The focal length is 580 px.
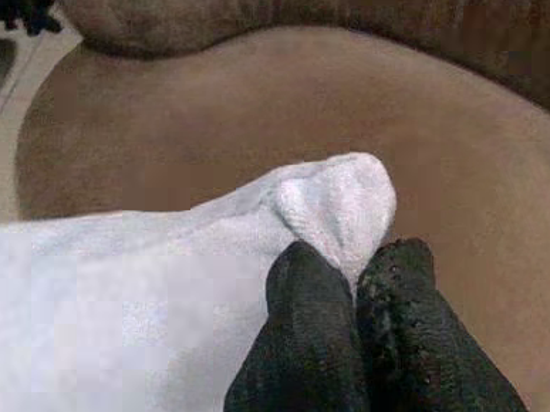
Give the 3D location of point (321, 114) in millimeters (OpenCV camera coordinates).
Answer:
(51, -98, 616)

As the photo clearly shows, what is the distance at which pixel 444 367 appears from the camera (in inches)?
2.50

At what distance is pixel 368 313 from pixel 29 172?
56.7cm

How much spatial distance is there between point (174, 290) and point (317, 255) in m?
0.05

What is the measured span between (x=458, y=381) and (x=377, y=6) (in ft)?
2.32

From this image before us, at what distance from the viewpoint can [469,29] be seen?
26.84 inches

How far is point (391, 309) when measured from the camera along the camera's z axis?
0.239 feet

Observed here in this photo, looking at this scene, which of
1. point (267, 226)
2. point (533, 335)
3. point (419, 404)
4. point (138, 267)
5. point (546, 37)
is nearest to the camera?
point (419, 404)

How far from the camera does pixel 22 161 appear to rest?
594 mm

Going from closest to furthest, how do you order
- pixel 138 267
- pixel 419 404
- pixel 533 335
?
pixel 419 404 → pixel 138 267 → pixel 533 335

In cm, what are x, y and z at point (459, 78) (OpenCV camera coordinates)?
(22.8, -15.6, 70.2)

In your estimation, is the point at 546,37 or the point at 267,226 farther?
the point at 546,37

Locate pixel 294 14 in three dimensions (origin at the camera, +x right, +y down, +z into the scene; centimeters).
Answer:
(2.6, -23.7, 72.3)

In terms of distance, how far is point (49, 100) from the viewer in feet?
2.09

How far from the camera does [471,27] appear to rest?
68.0 centimetres

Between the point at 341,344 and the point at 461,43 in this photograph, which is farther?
the point at 461,43

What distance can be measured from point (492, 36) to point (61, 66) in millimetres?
501

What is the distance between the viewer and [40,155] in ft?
1.92

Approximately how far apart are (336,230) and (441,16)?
66.1 cm

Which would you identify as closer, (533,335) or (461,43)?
(533,335)

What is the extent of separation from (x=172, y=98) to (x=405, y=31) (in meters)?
0.31

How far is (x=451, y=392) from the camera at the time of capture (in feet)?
0.20

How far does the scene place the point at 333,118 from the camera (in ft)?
2.01
